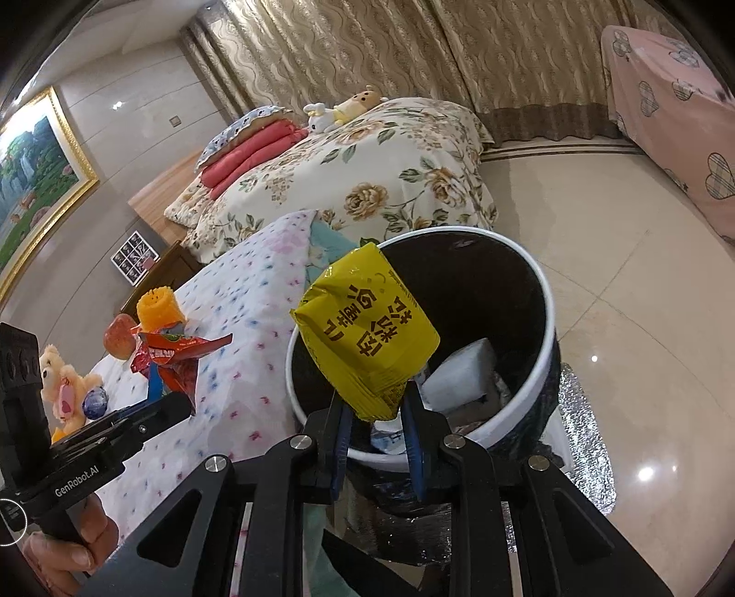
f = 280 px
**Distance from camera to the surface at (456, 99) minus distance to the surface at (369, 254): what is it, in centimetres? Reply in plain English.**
By about 123.5 cm.

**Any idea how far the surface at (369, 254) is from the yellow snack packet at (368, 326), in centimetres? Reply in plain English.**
Just about 2.4 cm.

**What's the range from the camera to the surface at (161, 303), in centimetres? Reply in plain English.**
It's 26.9 cm away.

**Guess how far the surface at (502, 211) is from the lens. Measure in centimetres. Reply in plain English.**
Estimated at 97.7 cm.

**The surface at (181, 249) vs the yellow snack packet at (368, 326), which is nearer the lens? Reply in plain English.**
Going with the yellow snack packet at (368, 326).

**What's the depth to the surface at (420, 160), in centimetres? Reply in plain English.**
69.6 cm from the camera.

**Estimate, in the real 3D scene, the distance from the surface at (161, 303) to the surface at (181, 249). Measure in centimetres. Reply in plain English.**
Around 131.2 cm.

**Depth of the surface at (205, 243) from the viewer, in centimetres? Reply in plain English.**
About 124.7 cm from the camera.

